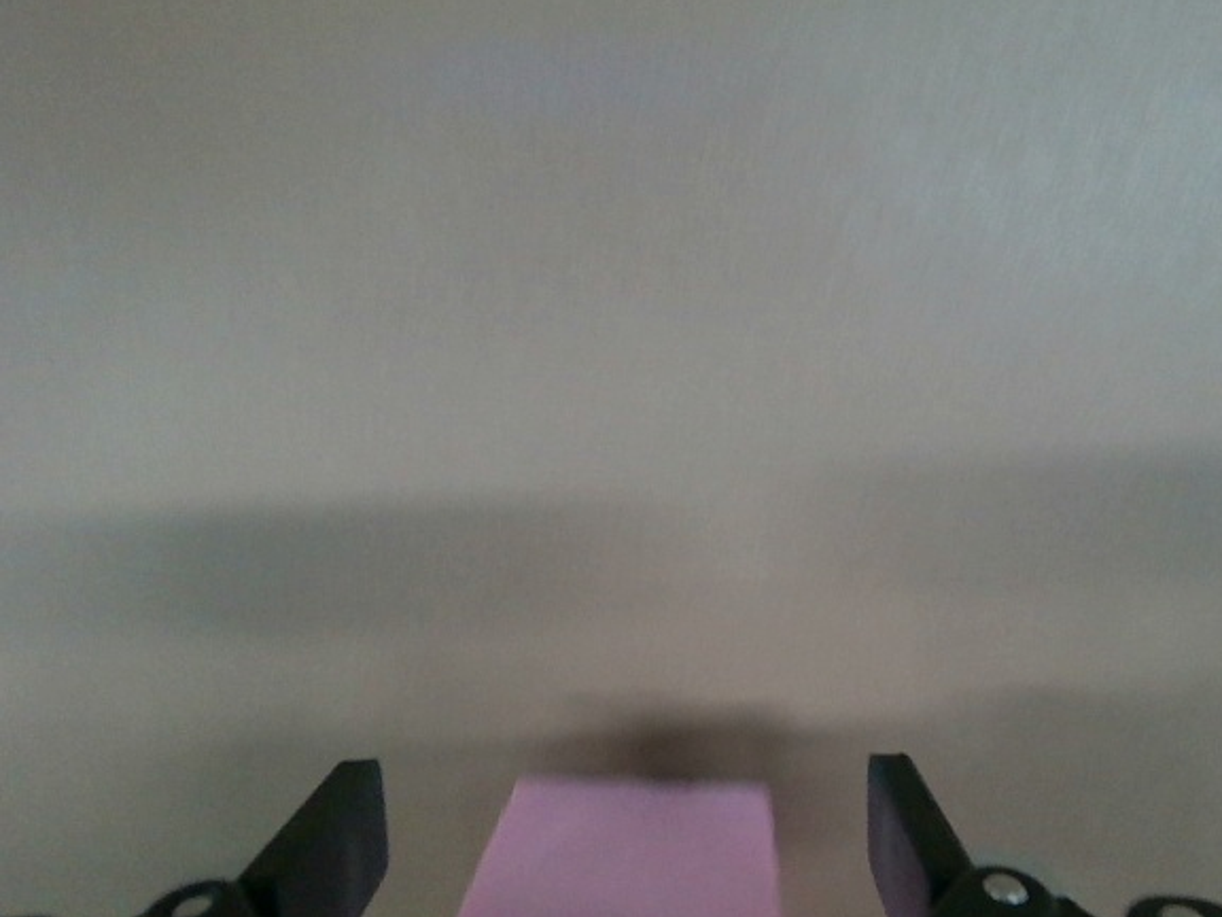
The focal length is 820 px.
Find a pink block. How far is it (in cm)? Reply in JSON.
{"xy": [624, 871], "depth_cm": 16.6}
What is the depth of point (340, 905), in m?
0.128
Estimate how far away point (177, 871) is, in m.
0.221
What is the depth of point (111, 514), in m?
0.207
